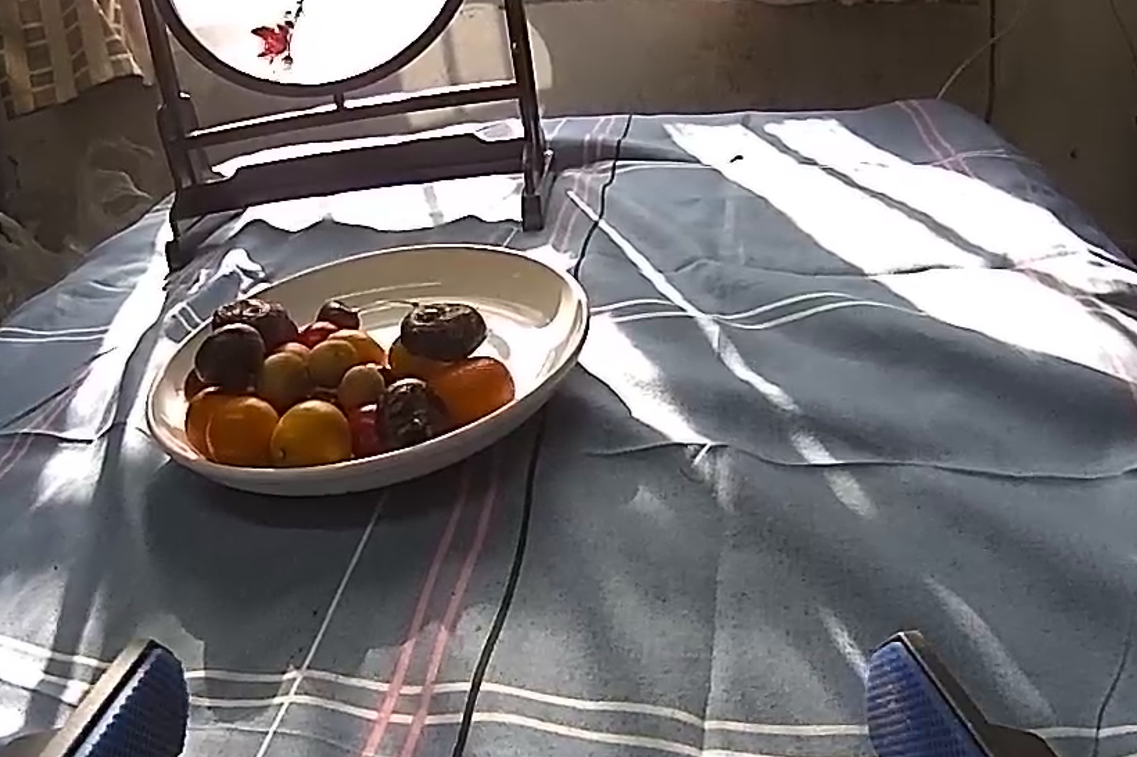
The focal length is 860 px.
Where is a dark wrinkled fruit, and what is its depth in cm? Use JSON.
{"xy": [443, 333], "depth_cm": 42.1}
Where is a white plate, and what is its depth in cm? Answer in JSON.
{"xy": [535, 308], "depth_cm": 52.0}
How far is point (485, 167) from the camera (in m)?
0.747
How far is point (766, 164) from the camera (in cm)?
75.9
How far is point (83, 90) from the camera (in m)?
1.260
